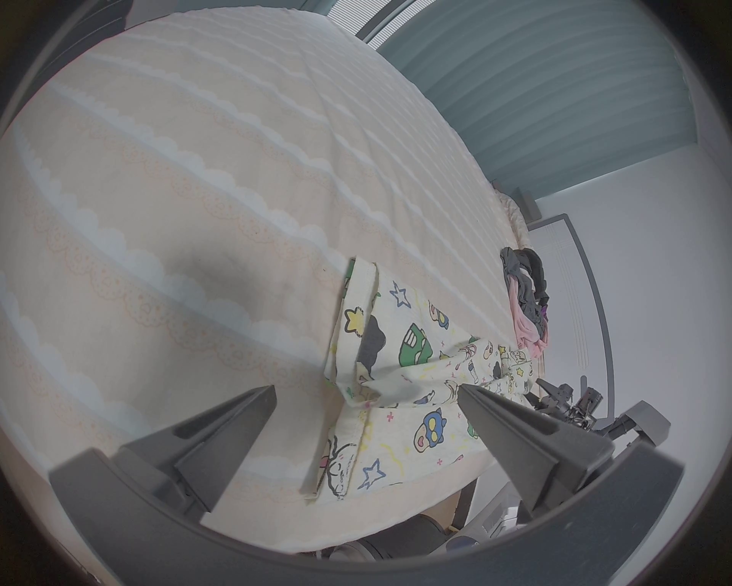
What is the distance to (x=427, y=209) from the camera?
29.8 centimetres

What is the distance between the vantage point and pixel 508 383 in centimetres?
30.5

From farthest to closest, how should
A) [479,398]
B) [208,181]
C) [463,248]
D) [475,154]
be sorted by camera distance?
[475,154]
[463,248]
[208,181]
[479,398]

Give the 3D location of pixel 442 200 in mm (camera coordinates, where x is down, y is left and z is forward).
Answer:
(-183, -152, 355)

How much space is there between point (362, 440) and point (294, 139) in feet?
0.86

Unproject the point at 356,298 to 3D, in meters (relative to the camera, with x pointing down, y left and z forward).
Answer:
(0.004, 0.007, 0.147)

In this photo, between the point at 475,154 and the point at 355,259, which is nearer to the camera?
the point at 355,259

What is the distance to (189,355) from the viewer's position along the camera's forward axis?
0.08 metres

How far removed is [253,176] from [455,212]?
398mm

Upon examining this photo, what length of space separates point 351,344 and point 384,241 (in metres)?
0.12

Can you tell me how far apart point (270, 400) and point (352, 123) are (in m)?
0.33

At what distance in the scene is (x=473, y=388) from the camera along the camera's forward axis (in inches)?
3.12

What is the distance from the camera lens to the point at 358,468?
4.15 inches

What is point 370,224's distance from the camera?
0.20 meters

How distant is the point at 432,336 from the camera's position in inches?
8.02

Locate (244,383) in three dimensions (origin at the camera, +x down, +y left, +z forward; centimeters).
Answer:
(5.2, 6.9, 9.6)

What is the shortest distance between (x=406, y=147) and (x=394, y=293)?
32.8 cm

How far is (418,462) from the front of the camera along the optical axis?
143 millimetres

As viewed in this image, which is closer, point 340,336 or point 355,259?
point 340,336

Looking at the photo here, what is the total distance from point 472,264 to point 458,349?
0.698 ft

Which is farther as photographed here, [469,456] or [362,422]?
[469,456]

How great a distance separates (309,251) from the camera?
14.5 cm

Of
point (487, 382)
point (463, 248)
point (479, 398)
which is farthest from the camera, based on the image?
point (463, 248)
